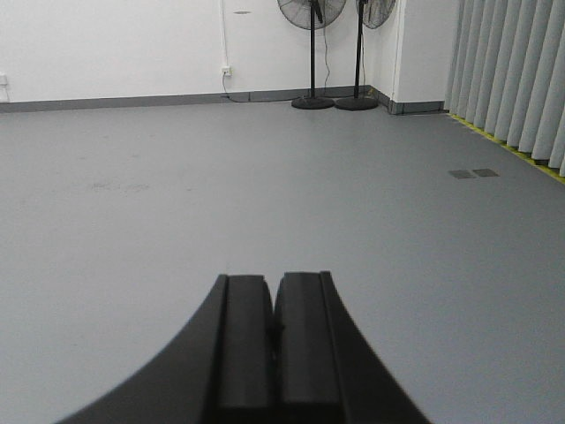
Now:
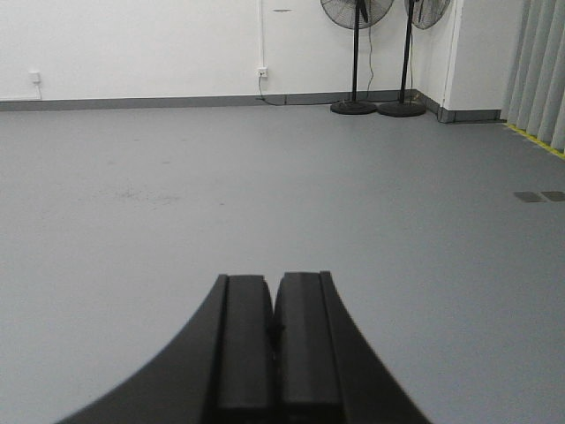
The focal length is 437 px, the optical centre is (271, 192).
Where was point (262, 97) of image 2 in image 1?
[227, 95]
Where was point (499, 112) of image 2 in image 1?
[442, 103]
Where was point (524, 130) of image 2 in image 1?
[463, 118]
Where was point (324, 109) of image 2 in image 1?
[286, 105]
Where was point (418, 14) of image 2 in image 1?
[367, 15]
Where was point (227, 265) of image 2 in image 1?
[195, 240]
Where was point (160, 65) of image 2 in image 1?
[126, 66]
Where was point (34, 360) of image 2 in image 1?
[22, 323]
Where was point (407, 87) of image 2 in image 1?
[360, 83]
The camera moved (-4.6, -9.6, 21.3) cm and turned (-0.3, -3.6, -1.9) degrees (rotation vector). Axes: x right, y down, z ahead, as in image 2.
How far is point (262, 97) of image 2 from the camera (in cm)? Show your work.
Same point in image 1: (227, 95)
Lens distortion: small
Corrected for the turn = (227, 95) rotated by (0.3, 3.6, 1.9) degrees = (258, 92)
Shift in y = 92 - 97 = -5 px, too small to triangulate
Depth: about 389.2 cm
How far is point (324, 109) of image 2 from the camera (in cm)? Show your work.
Same point in image 1: (286, 105)
Lens distortion: small
Corrected for the turn = (286, 105) rotated by (0.3, 3.6, 1.9) degrees = (317, 103)
Shift in x = 317 - 324 = -7 px, too small to triangulate
Depth: about 370.6 cm
